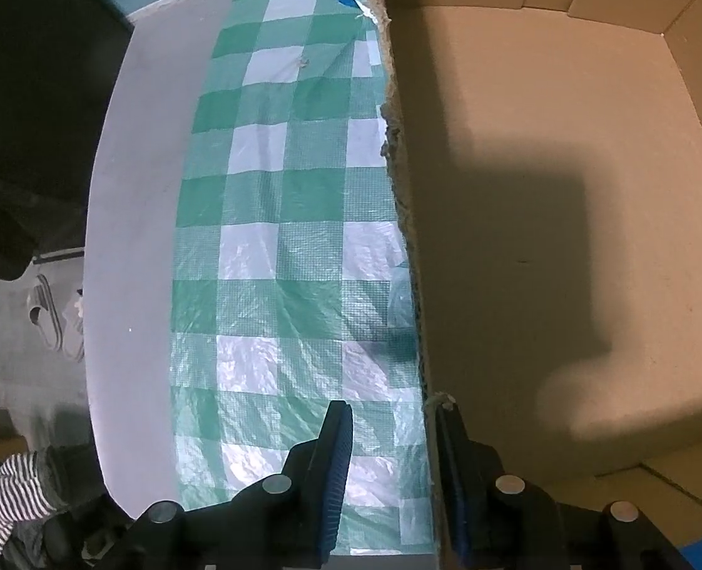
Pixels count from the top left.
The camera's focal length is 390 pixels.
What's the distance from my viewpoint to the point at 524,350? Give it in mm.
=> 171 millimetres.
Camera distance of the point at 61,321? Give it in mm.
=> 1011 millimetres.
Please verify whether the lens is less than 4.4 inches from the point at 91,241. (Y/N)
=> N.
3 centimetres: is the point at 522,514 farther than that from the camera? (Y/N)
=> Y.
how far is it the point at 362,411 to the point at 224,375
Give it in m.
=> 0.075 metres.
